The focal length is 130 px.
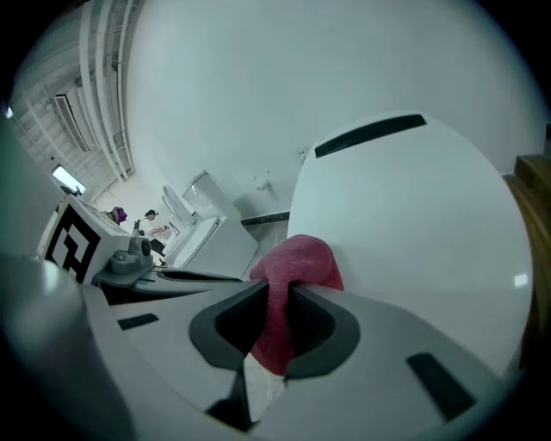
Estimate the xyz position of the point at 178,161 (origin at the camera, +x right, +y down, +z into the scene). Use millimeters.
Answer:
(-1127, -654, 1209)

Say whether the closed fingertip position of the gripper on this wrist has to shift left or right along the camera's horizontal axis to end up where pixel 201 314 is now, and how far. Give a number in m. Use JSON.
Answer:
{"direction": "left", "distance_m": 0.030}

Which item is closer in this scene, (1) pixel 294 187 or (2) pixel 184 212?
(1) pixel 294 187

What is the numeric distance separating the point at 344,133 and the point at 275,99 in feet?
1.484

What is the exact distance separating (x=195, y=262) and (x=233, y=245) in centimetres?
28.3

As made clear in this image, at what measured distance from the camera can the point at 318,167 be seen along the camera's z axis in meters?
0.299

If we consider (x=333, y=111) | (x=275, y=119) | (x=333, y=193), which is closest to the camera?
(x=333, y=193)

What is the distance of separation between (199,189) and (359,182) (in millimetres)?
838

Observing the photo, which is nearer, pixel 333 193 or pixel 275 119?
pixel 333 193

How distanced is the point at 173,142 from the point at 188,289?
1605 mm

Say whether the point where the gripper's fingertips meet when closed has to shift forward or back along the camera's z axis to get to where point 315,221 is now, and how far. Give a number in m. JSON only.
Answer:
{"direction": "forward", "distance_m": 0.107}

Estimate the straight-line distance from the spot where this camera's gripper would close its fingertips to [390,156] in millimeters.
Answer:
284

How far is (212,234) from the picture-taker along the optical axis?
2.502 feet

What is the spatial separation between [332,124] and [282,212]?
0.729 metres

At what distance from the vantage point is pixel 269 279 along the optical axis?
9.8 centimetres

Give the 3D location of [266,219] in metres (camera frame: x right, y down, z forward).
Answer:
(-0.103, 0.006, 1.246)

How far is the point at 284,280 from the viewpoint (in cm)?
9.6

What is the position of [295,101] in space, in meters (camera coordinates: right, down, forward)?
(0.085, -0.537, 0.471)

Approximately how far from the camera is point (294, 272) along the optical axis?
99mm

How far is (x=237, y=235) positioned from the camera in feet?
2.992

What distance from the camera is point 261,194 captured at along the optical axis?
3.396 ft

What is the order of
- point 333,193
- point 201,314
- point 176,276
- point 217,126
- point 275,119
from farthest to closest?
point 217,126
point 275,119
point 333,193
point 176,276
point 201,314

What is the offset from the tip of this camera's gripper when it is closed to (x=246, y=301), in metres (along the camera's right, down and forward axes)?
(-0.012, -0.002, -0.035)

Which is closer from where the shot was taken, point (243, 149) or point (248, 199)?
point (243, 149)

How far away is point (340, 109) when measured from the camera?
421 millimetres

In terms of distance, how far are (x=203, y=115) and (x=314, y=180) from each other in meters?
0.970

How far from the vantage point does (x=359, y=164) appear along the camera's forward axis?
22.1 cm
